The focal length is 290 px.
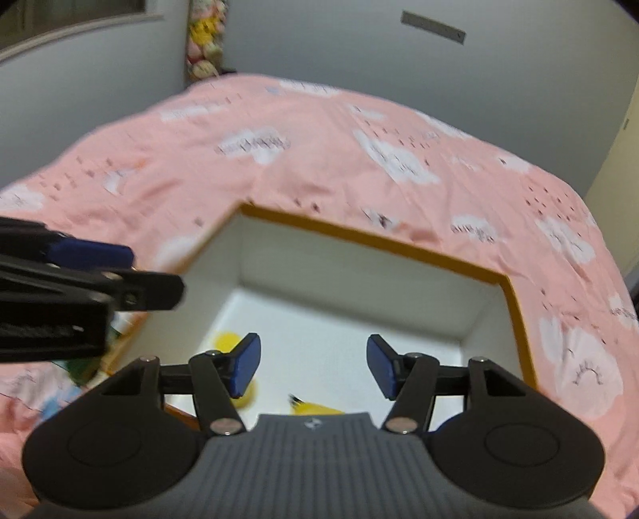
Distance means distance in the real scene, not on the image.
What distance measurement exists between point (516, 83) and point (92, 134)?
2267 mm

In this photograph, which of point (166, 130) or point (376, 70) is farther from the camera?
point (376, 70)

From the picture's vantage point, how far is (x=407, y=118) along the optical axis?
3.158 feet

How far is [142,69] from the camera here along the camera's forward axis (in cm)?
129.6

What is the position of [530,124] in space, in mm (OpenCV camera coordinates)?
(1510, -1017, 1507)

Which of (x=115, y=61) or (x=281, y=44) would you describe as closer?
(x=115, y=61)

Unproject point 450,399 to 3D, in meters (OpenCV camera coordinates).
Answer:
(0.133, 0.128, 0.255)

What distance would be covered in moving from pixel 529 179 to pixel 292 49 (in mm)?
1689

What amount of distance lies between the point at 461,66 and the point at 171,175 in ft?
6.28

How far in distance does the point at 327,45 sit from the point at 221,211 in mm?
1826

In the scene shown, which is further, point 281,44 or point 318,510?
point 281,44

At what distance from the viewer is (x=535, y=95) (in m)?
1.36

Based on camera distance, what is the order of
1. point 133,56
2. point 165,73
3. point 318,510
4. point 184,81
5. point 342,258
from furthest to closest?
point 184,81 > point 165,73 > point 133,56 > point 342,258 > point 318,510

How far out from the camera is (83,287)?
0.08 metres

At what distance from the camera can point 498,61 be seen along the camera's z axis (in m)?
1.31

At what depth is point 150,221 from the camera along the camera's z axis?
0.38 meters

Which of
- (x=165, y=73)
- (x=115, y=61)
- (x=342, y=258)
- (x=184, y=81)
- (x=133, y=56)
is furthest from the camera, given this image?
(x=184, y=81)

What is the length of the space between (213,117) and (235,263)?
521 mm

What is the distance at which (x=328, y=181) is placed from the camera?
0.54 m

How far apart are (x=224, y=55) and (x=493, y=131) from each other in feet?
6.54

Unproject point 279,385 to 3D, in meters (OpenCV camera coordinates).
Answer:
(-0.035, 0.113, 0.276)

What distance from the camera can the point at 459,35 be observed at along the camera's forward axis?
50.78 inches

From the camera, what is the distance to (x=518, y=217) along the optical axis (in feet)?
2.12
